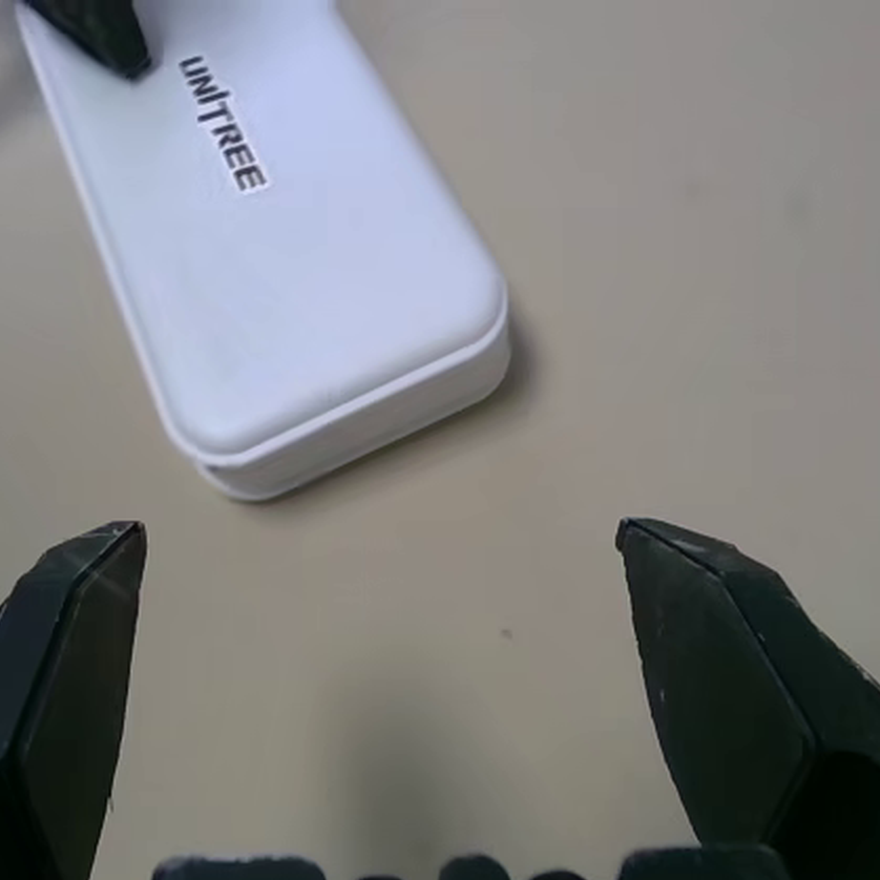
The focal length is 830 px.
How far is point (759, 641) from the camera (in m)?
0.087
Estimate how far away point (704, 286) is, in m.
0.206
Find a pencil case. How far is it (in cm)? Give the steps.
Pixel: (292, 253)
Edges: (105, 268), (424, 149)
Span in the image = sqrt((424 - 105)^2 + (268 - 149)^2) = 340 px
Actual span ≈ 8.7 cm
Depth = focal length * actual span / span in the image = 830 * 8.7 / 340 = 21.2 cm
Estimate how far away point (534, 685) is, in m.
0.179
